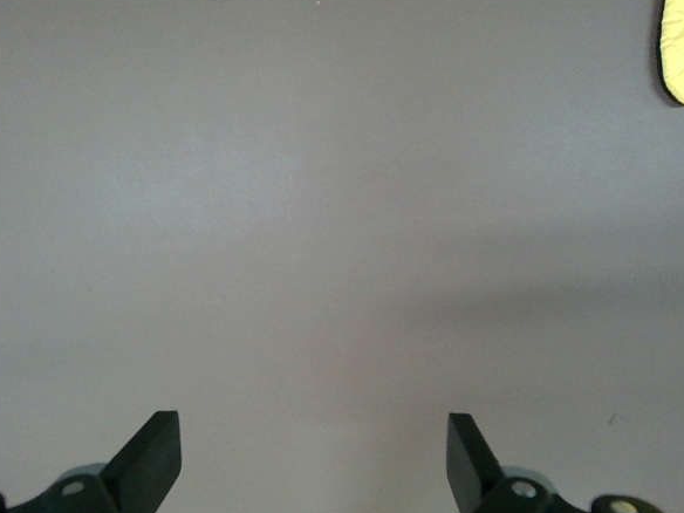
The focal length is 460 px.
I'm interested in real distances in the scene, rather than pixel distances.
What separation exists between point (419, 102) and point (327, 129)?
123 mm

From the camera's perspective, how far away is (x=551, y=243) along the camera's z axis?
0.600 m

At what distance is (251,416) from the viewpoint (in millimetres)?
641

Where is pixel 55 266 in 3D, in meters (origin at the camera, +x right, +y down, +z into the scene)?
(-0.398, 0.014, 0.625)

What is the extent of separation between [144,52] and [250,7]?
14.8 centimetres

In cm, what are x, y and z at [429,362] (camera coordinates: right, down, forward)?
(12.0, 14.7, 62.4)

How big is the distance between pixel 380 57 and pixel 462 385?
450 mm

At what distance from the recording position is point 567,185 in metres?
0.591

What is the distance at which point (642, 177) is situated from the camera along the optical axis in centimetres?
58.7

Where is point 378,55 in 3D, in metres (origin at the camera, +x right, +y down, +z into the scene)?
(0.047, -0.254, 0.580)

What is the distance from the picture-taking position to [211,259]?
617 millimetres

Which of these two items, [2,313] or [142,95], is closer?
[142,95]

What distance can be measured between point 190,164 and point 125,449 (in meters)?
0.530

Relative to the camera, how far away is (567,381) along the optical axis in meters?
0.621

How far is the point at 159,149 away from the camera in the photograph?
0.602 meters

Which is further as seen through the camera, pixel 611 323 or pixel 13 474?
pixel 13 474

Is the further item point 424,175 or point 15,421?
point 15,421

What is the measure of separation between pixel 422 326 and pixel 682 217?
36.8cm

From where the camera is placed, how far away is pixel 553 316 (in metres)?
0.611

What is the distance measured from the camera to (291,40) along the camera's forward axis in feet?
1.907

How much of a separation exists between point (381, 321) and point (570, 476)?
0.356 meters
